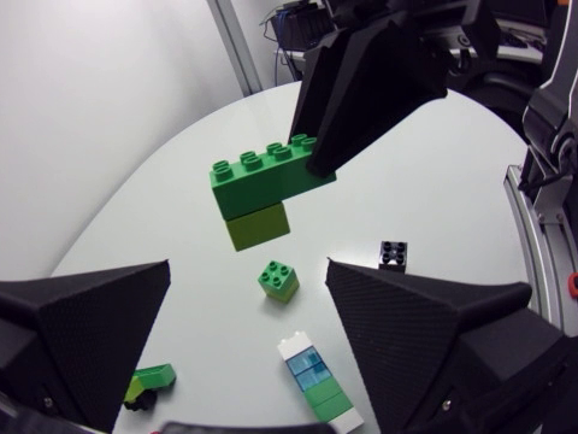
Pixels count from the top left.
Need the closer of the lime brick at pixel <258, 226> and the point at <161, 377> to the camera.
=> the lime brick at pixel <258, 226>
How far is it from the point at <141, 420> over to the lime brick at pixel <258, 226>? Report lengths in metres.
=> 0.305 m
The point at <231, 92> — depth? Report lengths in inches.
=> 44.6 in
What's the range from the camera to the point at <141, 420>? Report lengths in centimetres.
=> 23.0 cm
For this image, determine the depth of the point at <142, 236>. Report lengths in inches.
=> 18.6 in
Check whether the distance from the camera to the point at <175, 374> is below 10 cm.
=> no
